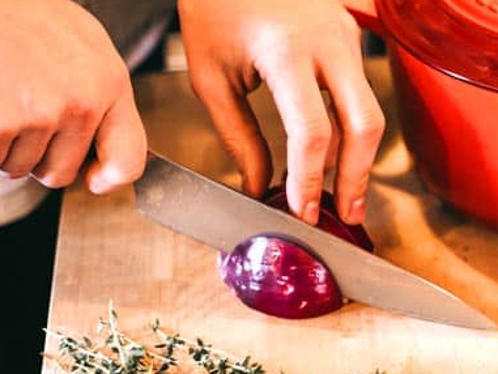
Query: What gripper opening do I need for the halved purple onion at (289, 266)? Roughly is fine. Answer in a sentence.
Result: Edge to edge, the halved purple onion at (289, 266) spans 7 centimeters.
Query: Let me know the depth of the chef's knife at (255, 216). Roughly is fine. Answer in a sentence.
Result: The picture puts the chef's knife at (255, 216) at a depth of 87 centimeters.
